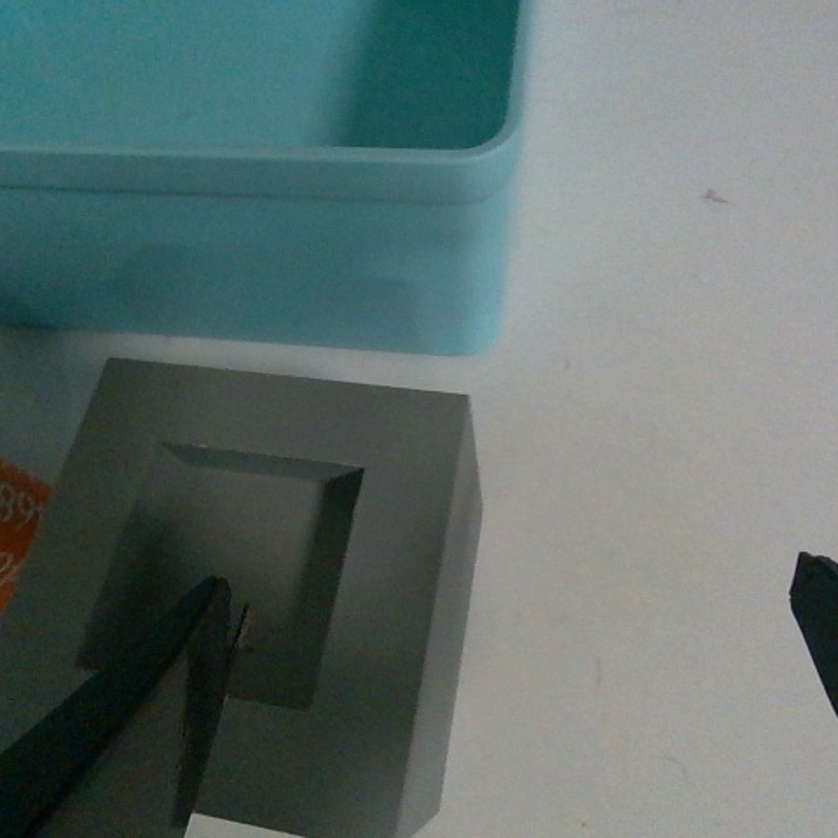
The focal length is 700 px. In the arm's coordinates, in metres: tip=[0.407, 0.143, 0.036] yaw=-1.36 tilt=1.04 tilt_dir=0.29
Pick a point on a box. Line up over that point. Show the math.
Box: pixel (264, 170)
Spot straight below the gripper: (496, 700)
Error right in the picture ≈ -0.049 m
Error up in the picture ≈ 0.104 m
Picture right, in the arm's axes = (cos(yaw), sin(yaw)) = (cos(-1.36), sin(-1.36)) = (0.209, -0.978)
Picture up, in the arm's axes = (-sin(yaw), cos(yaw)) = (0.978, 0.209)
Move = error right · picture right + error up · picture up = -0.049 · (0.209, -0.978) + 0.104 · (0.978, 0.209) = (0.091, 0.070) m
New position = tip + move = (0.407, 0.143) + (0.091, 0.070) = (0.498, 0.213) m
Length of the move = √(0.091² + 0.070²) = 0.115 m
Lined up already (within 0.02 m)? 0.115 ≥ 0.02, so no
